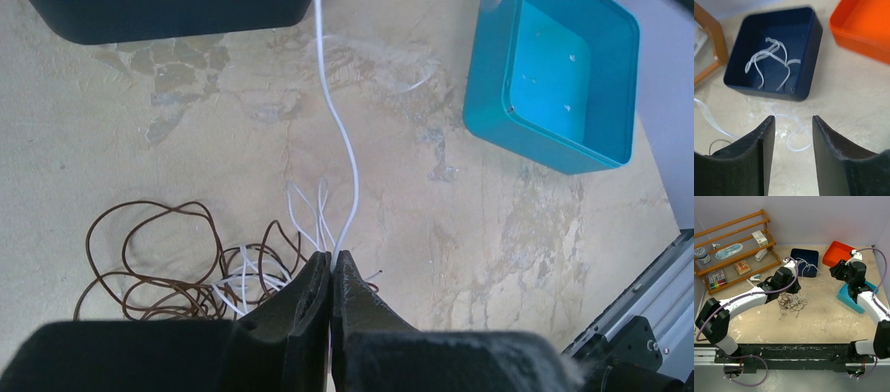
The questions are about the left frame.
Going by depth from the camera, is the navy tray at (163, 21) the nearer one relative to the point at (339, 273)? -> no
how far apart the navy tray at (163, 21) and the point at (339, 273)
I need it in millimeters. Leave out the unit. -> 225
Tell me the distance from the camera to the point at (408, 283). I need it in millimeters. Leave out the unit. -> 320
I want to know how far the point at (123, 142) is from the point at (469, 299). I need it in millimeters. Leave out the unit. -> 324
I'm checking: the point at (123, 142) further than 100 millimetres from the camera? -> yes
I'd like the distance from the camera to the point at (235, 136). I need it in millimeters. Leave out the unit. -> 270
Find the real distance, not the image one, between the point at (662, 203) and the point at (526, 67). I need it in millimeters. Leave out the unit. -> 305
